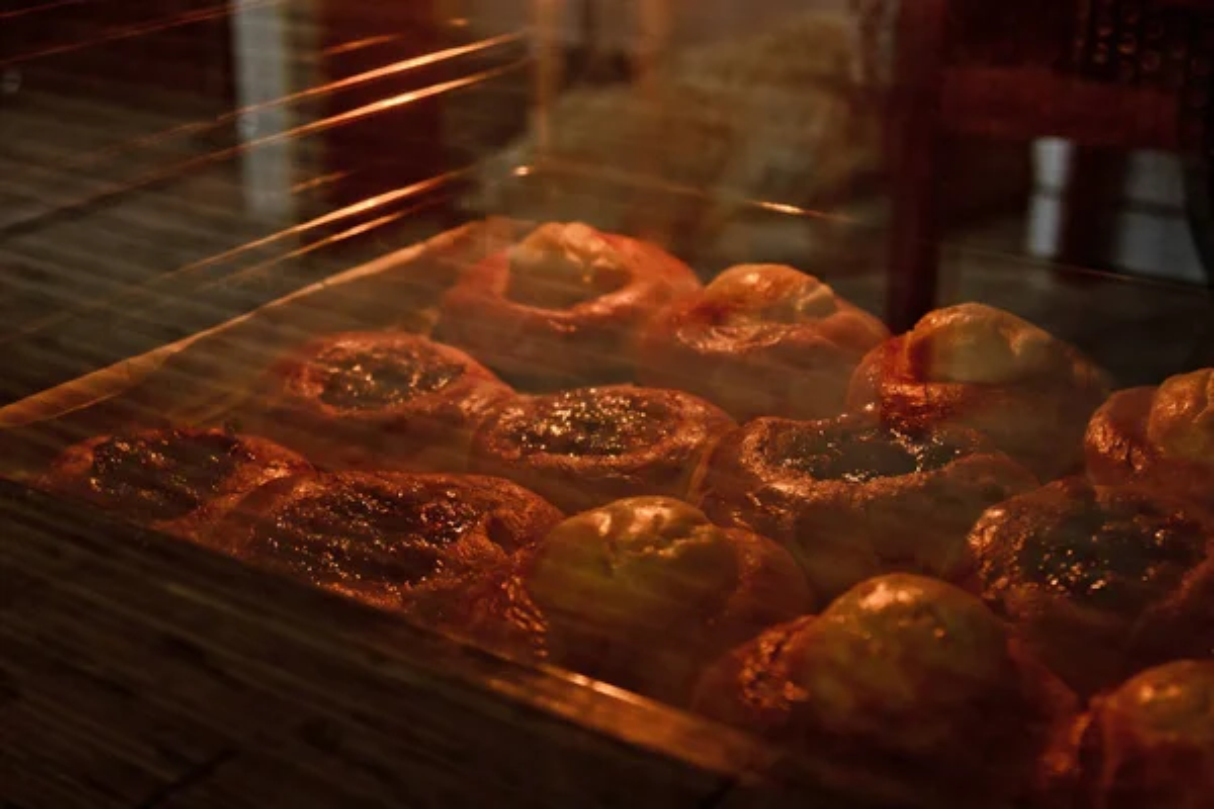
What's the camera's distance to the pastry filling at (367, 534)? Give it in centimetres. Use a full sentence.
Seen from the camera, the pastry filling at (367, 534) lies at a depth of 62.9 cm.
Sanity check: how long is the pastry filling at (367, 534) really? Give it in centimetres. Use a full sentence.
The estimated length of the pastry filling at (367, 534) is 6.5 cm.
